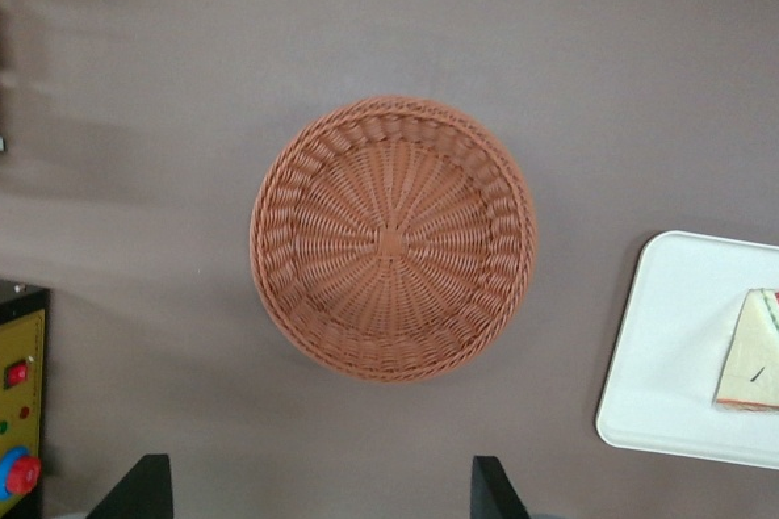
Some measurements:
Question: What's the distance between the gripper's fingertips and the round reddish-brown wicker basket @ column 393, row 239?
Answer: About 0.415 m

